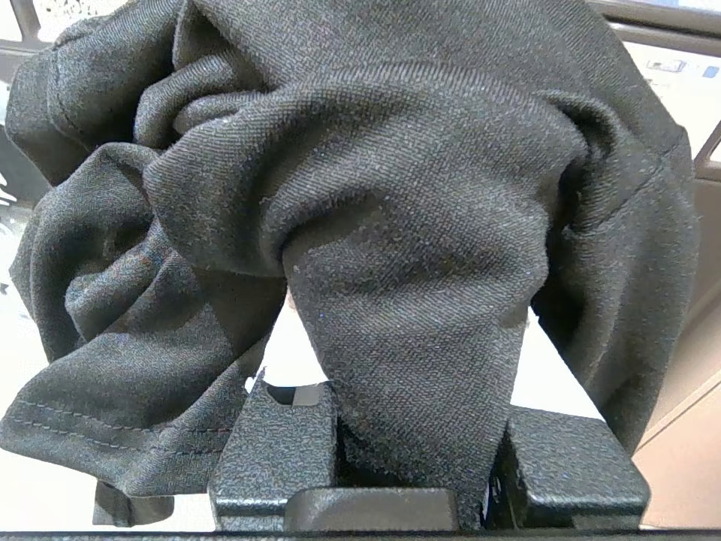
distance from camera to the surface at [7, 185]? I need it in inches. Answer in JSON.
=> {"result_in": 26.7}
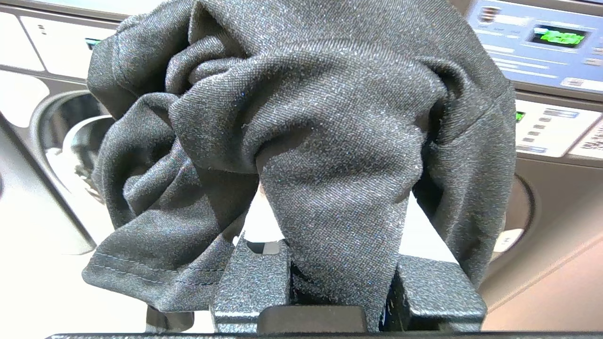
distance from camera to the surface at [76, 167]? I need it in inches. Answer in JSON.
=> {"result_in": 31.1}
